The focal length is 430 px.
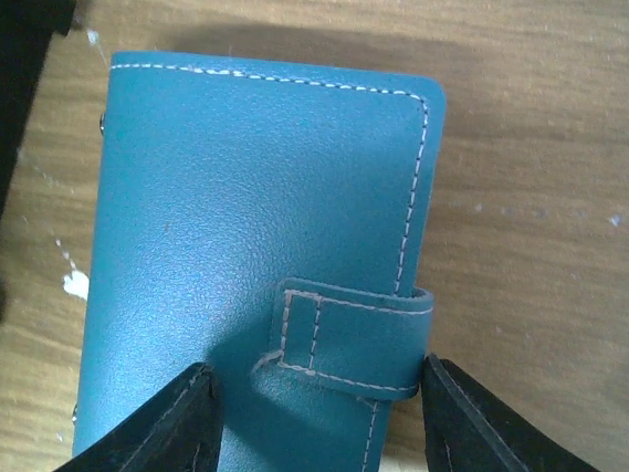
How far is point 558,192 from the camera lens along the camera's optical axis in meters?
0.10

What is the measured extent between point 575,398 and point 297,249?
0.238 feet

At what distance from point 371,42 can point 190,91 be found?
0.05 m

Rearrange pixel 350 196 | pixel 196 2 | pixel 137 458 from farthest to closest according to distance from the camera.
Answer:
1. pixel 196 2
2. pixel 350 196
3. pixel 137 458

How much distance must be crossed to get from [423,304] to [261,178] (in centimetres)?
4.1

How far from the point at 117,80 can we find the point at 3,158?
0.176 ft

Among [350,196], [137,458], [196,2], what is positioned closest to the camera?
[137,458]

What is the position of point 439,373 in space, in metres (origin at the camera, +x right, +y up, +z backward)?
(0.025, -0.027, -0.084)

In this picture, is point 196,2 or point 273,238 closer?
point 273,238

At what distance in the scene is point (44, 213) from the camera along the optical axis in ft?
0.41

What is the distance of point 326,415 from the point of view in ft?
0.30

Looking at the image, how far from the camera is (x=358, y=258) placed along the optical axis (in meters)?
0.09

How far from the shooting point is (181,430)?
75mm

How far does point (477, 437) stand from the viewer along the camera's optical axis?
6.7 cm

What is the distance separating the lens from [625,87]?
3.70 inches

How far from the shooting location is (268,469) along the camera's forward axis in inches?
3.70

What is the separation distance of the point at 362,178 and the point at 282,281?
0.03 meters

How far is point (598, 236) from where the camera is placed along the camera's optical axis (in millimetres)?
96

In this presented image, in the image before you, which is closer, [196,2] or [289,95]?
[289,95]

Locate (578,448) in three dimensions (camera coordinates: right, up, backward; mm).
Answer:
(61, -49, -97)

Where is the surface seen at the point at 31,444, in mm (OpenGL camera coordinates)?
(-84, -62, -128)

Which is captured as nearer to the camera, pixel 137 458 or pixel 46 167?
pixel 137 458

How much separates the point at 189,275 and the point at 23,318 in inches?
2.76
